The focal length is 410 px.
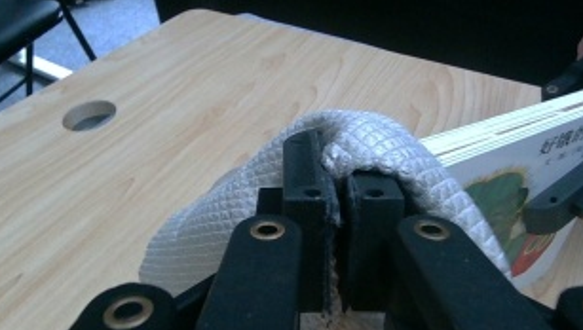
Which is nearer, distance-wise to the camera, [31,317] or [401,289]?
[401,289]

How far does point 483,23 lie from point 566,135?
103.7 centimetres

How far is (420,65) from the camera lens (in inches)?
17.19

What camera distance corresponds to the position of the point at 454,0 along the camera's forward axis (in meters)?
1.06

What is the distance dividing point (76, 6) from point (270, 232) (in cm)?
244.7

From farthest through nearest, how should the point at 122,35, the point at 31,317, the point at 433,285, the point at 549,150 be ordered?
the point at 122,35 > the point at 31,317 > the point at 549,150 > the point at 433,285

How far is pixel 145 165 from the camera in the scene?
334mm

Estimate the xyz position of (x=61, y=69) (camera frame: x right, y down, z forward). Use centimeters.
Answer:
(-88.5, -37.0, 155.9)

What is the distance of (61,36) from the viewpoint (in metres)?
1.83

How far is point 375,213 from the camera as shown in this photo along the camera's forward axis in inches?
3.09

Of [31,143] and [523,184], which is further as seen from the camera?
[31,143]

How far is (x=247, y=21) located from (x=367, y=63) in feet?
0.59

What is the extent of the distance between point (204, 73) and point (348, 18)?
3.077 feet

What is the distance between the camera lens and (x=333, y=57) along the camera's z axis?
452 mm

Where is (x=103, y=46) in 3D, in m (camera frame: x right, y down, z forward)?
(-0.815, -0.515, 1.756)

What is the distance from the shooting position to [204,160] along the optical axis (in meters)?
0.34

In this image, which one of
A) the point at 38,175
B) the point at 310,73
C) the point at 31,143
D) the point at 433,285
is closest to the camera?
the point at 433,285

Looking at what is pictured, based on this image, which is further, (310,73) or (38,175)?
(310,73)

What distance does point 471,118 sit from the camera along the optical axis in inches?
14.48

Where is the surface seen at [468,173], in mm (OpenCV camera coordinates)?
(61, 3, 144)

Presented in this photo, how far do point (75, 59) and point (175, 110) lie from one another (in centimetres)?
155.2

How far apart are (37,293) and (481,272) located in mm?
272

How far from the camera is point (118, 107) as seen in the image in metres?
0.40
